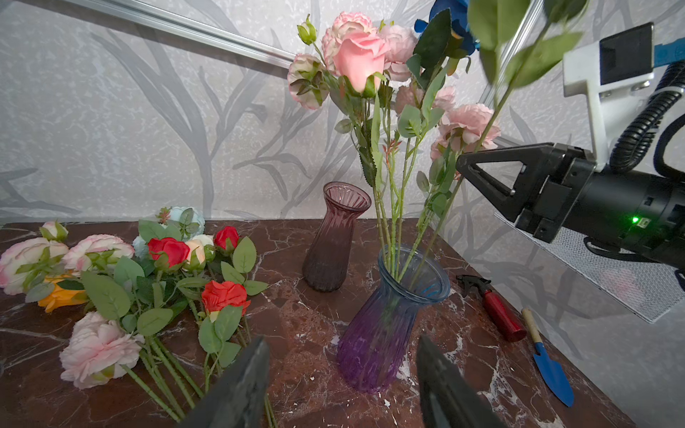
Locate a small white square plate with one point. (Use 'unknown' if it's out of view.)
unknown
Quick one: depth of the loose flowers seen at (224, 294), in m? (Use 'unknown' if it's out of view.)
About 0.392 m
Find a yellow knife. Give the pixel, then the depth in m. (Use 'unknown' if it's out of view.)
unknown
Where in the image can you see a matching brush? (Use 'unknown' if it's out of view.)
unknown
